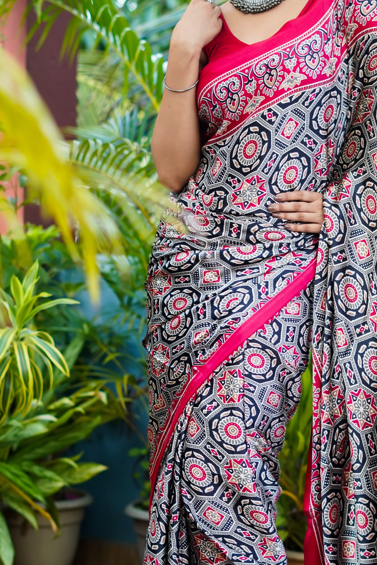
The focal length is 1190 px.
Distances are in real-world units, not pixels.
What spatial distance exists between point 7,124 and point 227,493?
4.57 feet

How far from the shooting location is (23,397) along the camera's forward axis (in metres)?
3.20

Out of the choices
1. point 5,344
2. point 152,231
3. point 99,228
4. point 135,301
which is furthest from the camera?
point 135,301

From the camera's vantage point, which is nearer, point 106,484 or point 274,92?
point 274,92

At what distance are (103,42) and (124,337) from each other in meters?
0.91

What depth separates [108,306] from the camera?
3911 millimetres

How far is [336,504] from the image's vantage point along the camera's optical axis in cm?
221

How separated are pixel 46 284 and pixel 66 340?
0.62ft

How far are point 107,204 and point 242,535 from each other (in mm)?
1507

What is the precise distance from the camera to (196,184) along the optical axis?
2362 mm

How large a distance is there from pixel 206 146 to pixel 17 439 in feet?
4.27

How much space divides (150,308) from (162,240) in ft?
0.46

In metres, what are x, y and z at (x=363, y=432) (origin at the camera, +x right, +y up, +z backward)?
(0.32, -0.28, -2.17)

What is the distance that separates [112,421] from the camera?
3.85 metres

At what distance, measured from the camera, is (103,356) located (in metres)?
3.77

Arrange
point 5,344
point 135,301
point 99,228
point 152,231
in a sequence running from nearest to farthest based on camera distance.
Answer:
point 99,228
point 152,231
point 5,344
point 135,301

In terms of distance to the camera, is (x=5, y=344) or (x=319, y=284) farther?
(x=5, y=344)

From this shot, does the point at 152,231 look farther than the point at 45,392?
No

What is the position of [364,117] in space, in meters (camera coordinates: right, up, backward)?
(0.34, 0.32, -2.27)

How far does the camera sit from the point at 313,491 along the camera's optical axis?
7.26 feet

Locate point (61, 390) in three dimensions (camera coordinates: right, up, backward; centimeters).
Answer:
(-40, -34, -375)

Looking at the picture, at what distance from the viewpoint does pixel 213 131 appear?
2.34 metres

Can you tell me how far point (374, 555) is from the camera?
2163 millimetres
